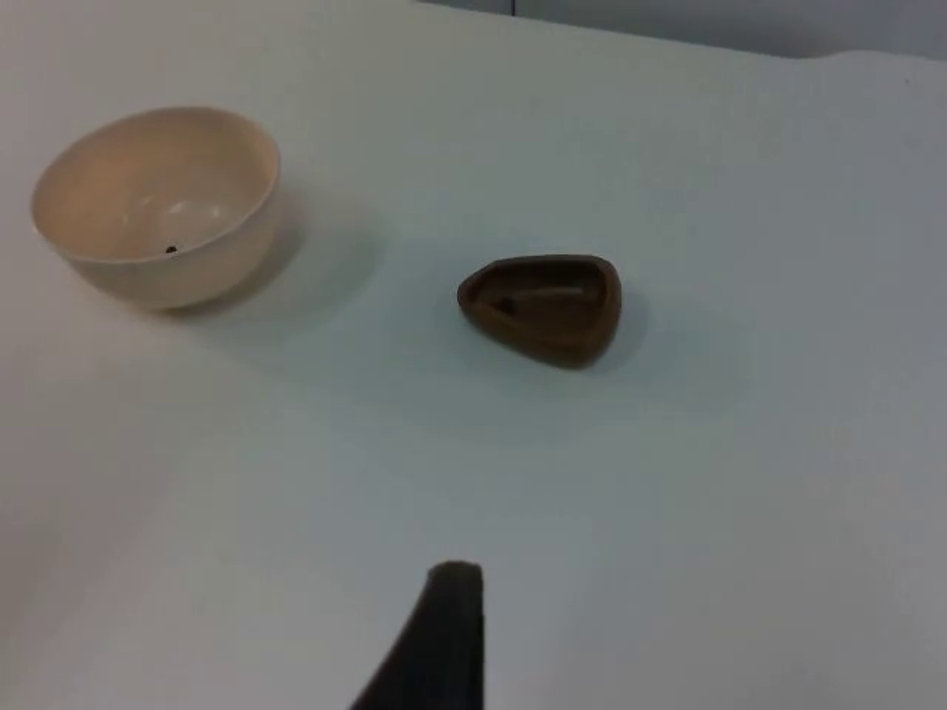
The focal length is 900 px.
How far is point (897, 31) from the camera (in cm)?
68.6
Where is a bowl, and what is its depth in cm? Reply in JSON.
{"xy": [156, 206], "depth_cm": 60.3}
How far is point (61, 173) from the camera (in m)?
0.555
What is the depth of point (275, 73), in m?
0.735
